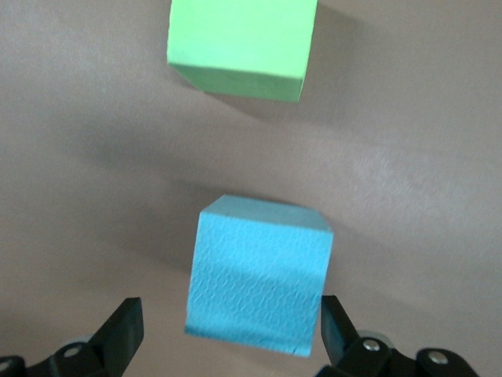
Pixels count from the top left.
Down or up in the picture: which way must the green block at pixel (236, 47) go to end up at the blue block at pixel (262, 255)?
down
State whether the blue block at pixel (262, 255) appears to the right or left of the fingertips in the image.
right
